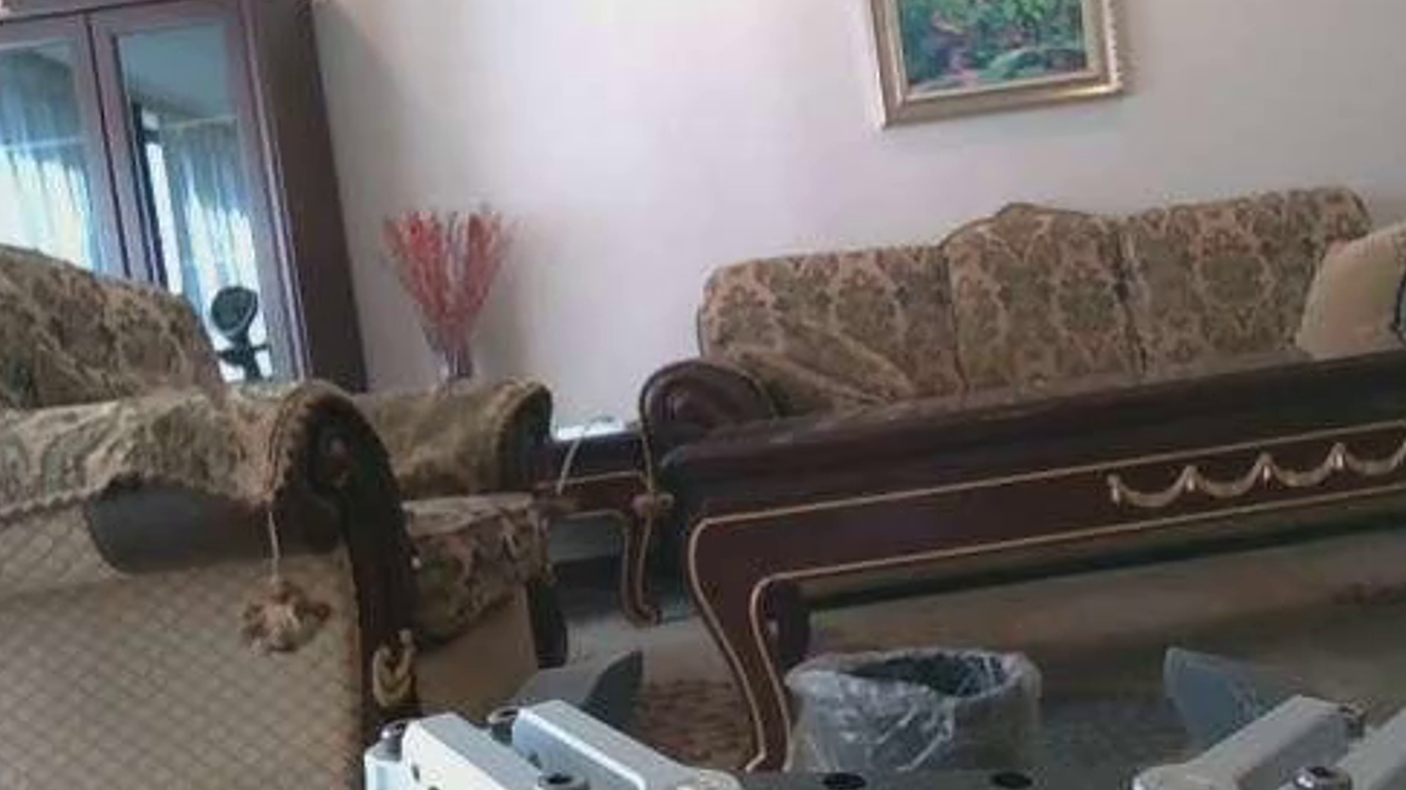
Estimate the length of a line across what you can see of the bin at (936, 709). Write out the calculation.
Actual span ~ 24.3 cm
Endpoints: (798, 716), (1041, 705)
Span in pixels = sqrt((1041 - 798)**2 + (716 - 705)**2) = 243 px
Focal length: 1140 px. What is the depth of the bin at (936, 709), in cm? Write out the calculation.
Distance from the camera = focal length * actual span / span in pixels = 1140 * 24.3 / 243 = 114.0 cm
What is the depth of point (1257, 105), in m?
3.656
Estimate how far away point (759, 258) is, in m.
3.656
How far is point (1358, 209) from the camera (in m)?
3.371
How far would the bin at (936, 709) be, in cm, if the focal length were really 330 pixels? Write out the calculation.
Distance from the camera = focal length * actual span / span in pixels = 330 * 24.3 / 243 = 33.0 cm
